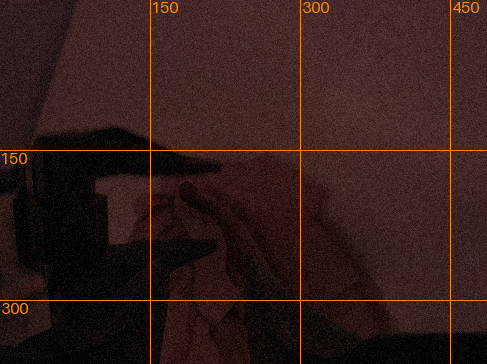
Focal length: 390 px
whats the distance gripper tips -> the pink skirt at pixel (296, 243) approximately 19.2 cm
